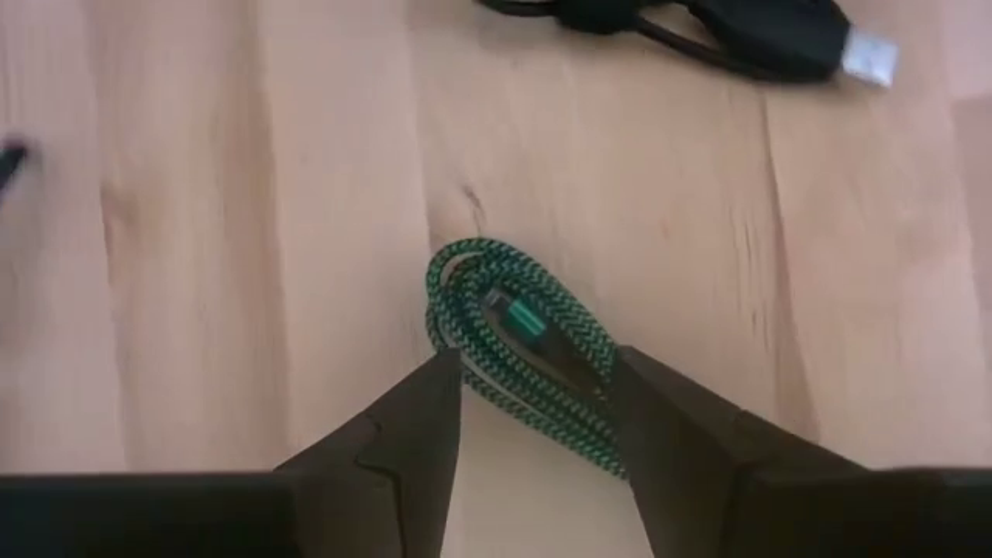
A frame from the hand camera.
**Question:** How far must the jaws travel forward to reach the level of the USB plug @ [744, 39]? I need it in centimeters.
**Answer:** 3.9

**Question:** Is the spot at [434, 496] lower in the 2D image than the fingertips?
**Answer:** Yes.

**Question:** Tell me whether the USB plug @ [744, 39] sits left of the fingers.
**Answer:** No.

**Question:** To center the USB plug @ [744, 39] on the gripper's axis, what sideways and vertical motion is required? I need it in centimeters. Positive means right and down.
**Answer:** (5.1, -6.9)

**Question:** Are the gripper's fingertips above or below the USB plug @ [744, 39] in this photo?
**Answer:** Below.

